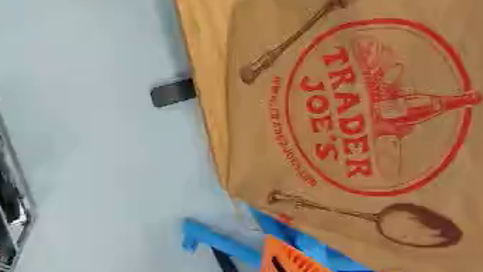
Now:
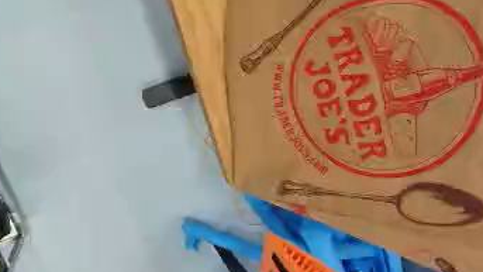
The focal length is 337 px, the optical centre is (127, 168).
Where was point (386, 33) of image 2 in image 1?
[378, 56]
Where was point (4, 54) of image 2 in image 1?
[18, 45]
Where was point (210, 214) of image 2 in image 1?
[209, 216]
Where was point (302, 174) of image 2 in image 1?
[292, 185]
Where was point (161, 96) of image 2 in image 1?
[168, 97]
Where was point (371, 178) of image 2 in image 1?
[355, 195]
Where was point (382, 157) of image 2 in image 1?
[367, 175]
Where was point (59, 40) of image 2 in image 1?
[72, 34]
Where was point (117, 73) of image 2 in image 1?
[127, 71]
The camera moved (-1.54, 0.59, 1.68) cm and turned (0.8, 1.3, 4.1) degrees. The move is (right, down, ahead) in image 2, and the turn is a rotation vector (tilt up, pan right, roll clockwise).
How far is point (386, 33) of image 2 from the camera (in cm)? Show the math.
In image 1: (378, 56)
Lens distortion: small
With the camera's turn undone = (378, 56) rotated by (-0.8, -1.3, -4.1) degrees = (357, 46)
Parallax in x = 357 - 386 = -29 px
Pixels from centre = 357 - 127 = 230 px
Depth = (focal length * move right - pixels from centre * move ahead) / parallax = (337 * (-1.54) - 230 * 1.68) / (-29) = (-518.98 - 386.4) / (-29) = -905.38 / (-29) = 31.2 cm
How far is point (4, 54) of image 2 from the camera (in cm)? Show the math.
In image 1: (18, 45)
Lens distortion: small
With the camera's turn undone = (18, 45) rotated by (-0.8, -1.3, -4.1) degrees = (2, 58)
Parallax in y = 58 - 54 = 4 px, too small to triangulate
Depth by eye ~ 106.1 cm
